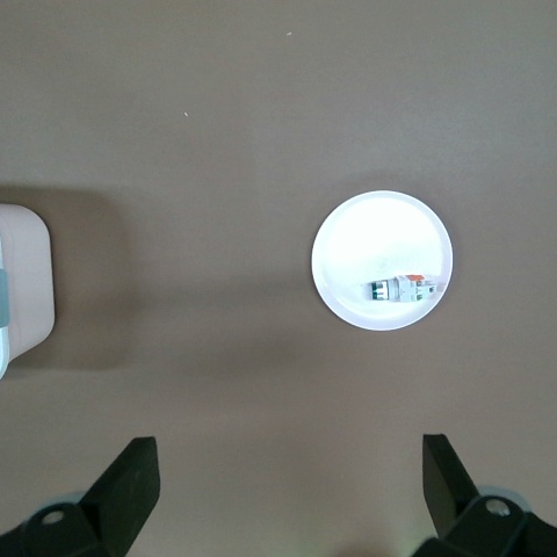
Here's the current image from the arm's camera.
Q1. In the real world, how wide is the white plate, in centimetres?
A1. Approx. 18.5 cm

Q2. please estimate depth for the white plate
Measure in centimetres.
A2. Approx. 60.0 cm

